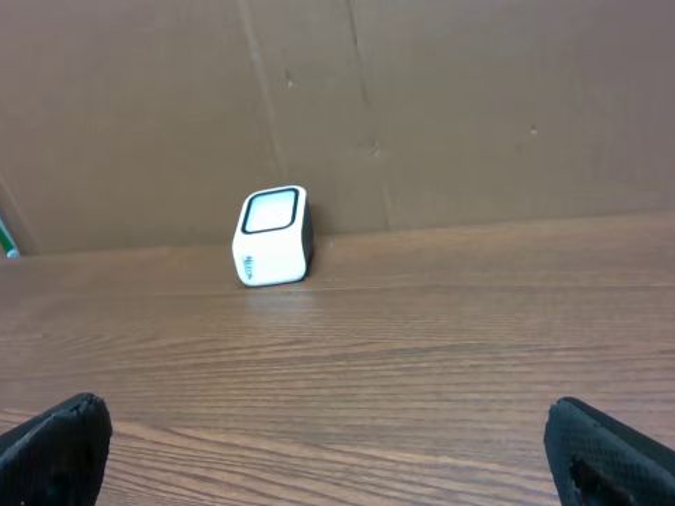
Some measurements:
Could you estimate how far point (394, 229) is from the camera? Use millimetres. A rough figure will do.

664 millimetres.

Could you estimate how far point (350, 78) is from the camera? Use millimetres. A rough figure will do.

581 millimetres.

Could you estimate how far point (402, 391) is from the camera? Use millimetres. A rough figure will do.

363 millimetres.

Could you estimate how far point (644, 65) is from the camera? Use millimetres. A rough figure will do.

484 millimetres.

